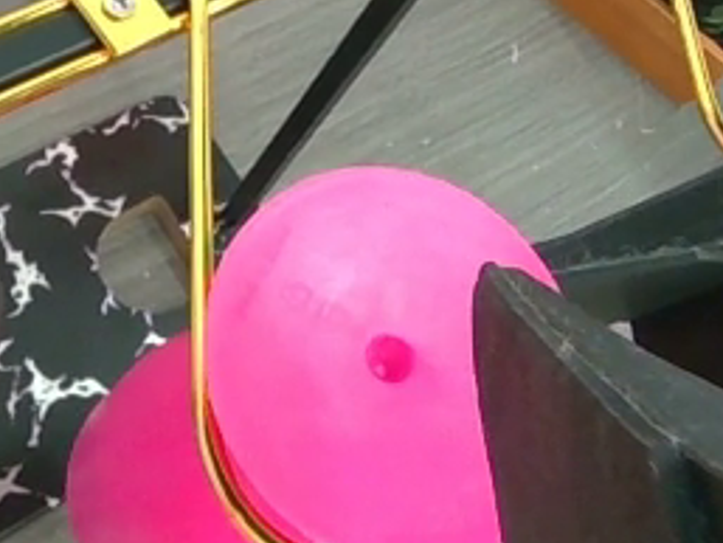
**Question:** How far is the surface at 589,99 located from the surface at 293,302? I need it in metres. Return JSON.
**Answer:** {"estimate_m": 0.470}

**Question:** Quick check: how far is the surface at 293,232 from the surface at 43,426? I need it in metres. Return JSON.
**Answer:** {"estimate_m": 0.274}

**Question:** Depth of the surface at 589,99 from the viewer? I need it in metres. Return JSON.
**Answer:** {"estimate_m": 0.642}

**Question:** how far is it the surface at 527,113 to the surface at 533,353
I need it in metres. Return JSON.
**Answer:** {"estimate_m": 0.516}

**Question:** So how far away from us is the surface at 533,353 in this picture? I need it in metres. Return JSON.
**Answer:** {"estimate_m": 0.121}

